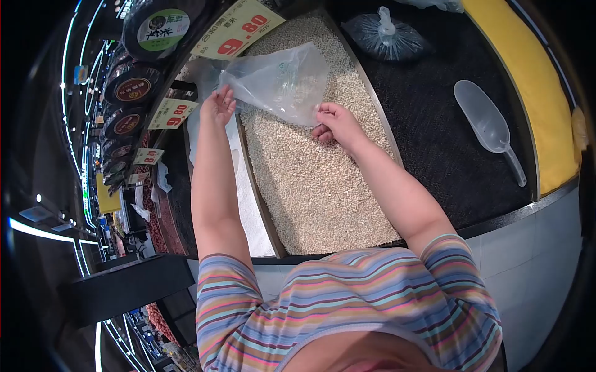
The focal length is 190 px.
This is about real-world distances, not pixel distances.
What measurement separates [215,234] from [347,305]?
0.232 m

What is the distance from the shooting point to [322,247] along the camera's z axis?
521 millimetres

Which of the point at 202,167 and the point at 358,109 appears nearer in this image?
the point at 202,167

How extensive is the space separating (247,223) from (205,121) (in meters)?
0.404

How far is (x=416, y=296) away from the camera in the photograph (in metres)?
0.168

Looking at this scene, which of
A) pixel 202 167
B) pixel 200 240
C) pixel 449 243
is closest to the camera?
pixel 449 243

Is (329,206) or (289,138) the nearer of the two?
(289,138)

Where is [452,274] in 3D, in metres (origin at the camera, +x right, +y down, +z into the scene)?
(0.191, 0.104, 0.167)

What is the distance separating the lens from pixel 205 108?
1.158ft

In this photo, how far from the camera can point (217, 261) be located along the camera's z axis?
0.254 m

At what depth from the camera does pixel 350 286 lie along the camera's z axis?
233 mm

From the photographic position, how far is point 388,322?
0.150 m

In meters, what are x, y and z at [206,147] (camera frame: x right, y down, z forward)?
(-0.188, -0.089, 0.338)

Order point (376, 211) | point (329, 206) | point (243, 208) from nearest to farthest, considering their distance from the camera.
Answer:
point (376, 211)
point (329, 206)
point (243, 208)

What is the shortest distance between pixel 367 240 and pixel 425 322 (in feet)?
1.061

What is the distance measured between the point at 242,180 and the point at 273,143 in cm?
21.9

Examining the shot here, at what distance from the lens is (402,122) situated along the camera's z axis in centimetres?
35.3

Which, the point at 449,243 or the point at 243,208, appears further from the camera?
the point at 243,208

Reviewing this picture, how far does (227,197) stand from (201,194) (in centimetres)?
5.0

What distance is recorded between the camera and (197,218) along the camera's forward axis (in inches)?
12.03

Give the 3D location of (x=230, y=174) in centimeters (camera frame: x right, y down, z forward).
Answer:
(-14.1, -3.5, 36.0)

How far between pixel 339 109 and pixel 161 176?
3.208 ft

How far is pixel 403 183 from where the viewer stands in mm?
301
